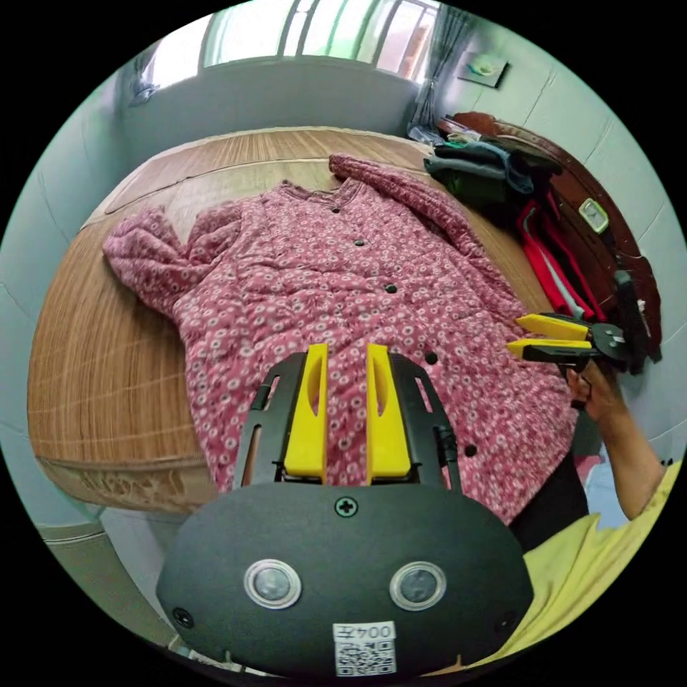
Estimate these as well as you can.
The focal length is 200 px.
> Give the depth of the point at (478, 258) relative to the camera. (in millimetres) Roughly is fine.
about 350 mm
> What is the range offset of the point at (512, 294) behind the point at (441, 335)? (in millimetres) Roughly is fine.
about 56 mm
> Which would the camera see as farther away: the point at (488, 358) or the point at (267, 302)?
the point at (488, 358)
> Determine the distance from the point at (478, 258) to the point at (441, 335). (in millimetres) Roughly is fine.
about 232 mm
> Tell me the distance from the camera to the point at (323, 301). (in millimetres) Roughly is fine.
about 263 mm
